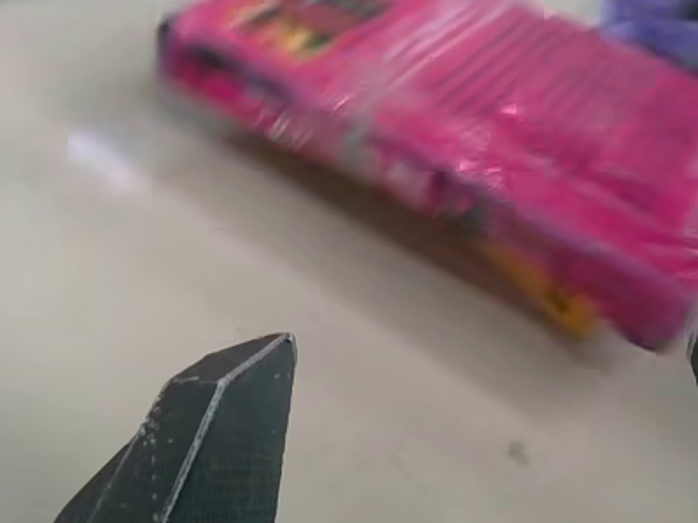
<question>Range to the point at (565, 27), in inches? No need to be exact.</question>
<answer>Maybe 14in.</answer>
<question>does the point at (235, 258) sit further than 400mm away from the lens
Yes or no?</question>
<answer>no</answer>
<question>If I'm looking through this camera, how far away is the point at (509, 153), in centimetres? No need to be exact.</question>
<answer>The depth is 27cm.</answer>
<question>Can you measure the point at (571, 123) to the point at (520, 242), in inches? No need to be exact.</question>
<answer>My estimate is 3in.</answer>
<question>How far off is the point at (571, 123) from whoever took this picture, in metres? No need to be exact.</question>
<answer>Close to 0.30m.</answer>
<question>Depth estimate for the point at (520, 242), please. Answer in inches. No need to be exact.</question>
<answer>About 10in.</answer>
